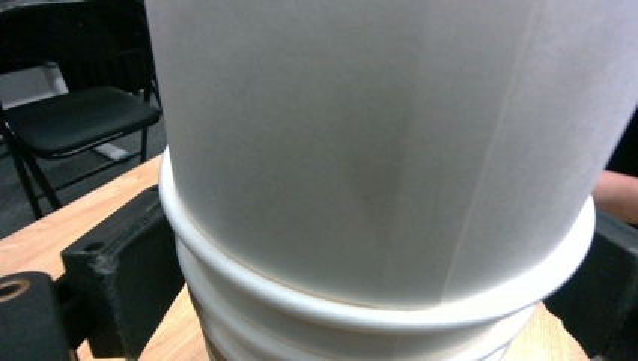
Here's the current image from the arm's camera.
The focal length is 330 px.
Input: distance camera the point at (397, 65)
Report lengths in metres.
Output: 0.032m
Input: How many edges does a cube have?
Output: A cube has twelve edges.
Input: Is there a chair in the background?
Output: Yes, there is a chair in the background.
Input: How far from the camera would you say the point at (101, 193) is (metres)?
Output: 0.454m
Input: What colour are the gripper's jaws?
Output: The gripper's jaws are black.
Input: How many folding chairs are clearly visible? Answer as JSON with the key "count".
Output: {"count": 1}
Input: How much further away from here is the point at (110, 124) than the top cup located at (376, 136) (metres)?
Output: 0.978m
Input: What's the camera's distance to the point at (3, 181) (metres)?
Output: 1.513m
